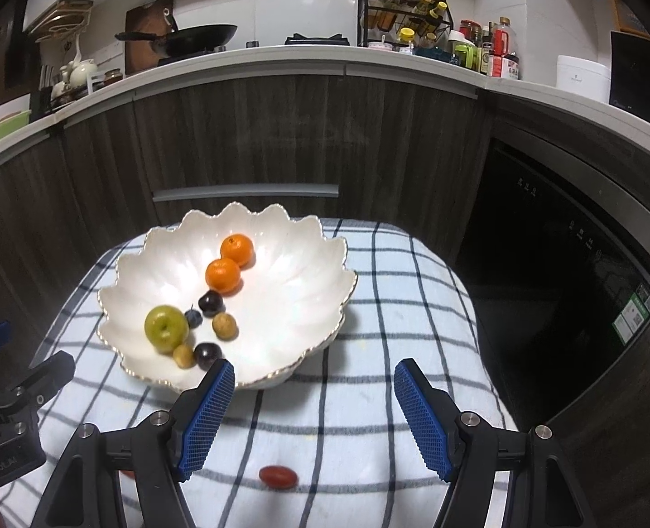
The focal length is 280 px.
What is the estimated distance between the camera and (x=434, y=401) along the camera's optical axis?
0.082m

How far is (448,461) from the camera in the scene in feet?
0.190

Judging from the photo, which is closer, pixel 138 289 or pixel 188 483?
pixel 188 483

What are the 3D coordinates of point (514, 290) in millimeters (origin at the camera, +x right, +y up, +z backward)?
(435, -52, -533)

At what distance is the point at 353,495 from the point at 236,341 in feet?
0.608

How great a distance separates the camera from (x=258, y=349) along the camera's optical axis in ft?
0.860

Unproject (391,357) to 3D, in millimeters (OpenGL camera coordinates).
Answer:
(68, -93, -265)

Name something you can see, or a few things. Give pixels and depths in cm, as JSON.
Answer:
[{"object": "red fruit", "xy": [277, 476], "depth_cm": 15.9}]

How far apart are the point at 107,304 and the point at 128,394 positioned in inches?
3.79

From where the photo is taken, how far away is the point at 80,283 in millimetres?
314

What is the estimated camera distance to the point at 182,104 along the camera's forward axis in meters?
0.584

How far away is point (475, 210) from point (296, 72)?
598 mm

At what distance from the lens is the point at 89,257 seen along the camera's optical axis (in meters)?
0.823

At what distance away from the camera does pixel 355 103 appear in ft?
1.993

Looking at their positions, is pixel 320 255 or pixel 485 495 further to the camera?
pixel 320 255

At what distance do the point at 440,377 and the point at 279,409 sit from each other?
0.155 metres

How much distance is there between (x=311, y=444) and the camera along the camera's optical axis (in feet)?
0.634

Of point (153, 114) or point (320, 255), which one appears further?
point (153, 114)
